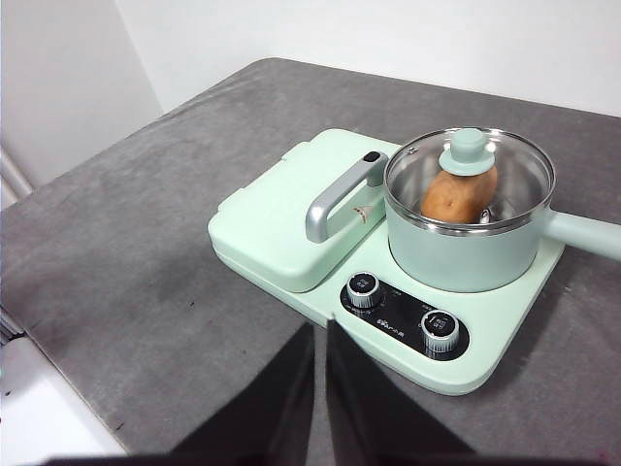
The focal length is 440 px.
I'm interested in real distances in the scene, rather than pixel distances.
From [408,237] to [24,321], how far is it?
20.36 inches

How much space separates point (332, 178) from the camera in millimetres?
544

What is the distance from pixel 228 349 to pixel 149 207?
33.6cm

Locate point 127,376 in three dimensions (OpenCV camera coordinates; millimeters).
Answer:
(-214, 162, 494)

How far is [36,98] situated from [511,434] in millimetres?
1543

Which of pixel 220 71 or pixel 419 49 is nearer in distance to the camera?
pixel 419 49

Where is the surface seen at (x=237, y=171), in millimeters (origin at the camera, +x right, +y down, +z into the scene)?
(-140, -105, 758)

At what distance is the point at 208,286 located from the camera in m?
0.573

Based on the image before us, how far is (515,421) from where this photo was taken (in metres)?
0.390

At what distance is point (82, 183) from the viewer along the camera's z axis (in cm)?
81.5

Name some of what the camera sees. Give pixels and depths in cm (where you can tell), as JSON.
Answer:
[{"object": "mint-green small steamer", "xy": [456, 255], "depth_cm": 39.8}, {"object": "flat green griddle cover", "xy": [292, 218], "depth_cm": 50.4}, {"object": "silver handle", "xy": [335, 199], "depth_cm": 46.3}, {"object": "glass lid", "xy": [471, 174]}, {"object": "orange-brown potato", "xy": [456, 197], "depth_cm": 42.0}]

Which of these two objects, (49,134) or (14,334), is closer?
(14,334)

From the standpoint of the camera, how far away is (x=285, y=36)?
103.8cm

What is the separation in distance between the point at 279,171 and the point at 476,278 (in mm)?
288

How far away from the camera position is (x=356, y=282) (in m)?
0.439

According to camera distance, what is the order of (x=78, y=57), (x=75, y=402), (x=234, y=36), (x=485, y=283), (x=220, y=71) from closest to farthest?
(x=485, y=283)
(x=75, y=402)
(x=234, y=36)
(x=220, y=71)
(x=78, y=57)

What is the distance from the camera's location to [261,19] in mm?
1056

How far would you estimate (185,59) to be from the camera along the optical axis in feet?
4.499
